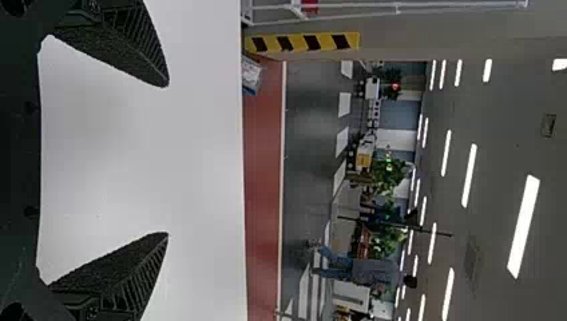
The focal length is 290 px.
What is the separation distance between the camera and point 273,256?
3.150 m

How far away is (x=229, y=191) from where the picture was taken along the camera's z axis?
0.418 meters

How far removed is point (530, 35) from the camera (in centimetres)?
150.0

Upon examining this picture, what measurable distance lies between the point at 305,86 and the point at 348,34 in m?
1.871

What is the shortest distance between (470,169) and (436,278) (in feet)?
11.040

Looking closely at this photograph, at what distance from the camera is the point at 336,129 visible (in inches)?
242.21

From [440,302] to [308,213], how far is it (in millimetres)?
4670

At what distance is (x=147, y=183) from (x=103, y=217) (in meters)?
0.050

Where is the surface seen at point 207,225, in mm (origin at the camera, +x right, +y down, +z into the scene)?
(-98, 85, 373)

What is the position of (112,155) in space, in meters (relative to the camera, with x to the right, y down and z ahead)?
(-0.137, -0.003, 0.231)

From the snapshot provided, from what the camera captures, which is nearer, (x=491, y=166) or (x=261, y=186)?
(x=261, y=186)

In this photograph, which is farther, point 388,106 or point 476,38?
point 388,106

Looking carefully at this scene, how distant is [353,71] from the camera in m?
7.815

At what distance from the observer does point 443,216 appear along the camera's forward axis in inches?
296.50

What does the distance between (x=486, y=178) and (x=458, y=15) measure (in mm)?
4229

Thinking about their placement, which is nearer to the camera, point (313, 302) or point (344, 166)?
point (313, 302)

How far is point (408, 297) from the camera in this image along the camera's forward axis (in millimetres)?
10454

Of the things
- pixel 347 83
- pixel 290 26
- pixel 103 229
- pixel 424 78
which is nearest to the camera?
pixel 103 229

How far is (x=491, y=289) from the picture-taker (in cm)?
416.7

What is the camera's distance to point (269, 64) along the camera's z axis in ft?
8.351

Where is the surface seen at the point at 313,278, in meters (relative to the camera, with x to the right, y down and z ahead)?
(0.554, 2.216, 5.351)

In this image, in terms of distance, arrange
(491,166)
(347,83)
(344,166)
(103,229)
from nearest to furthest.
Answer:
(103,229)
(491,166)
(347,83)
(344,166)

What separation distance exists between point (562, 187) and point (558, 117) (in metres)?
0.762
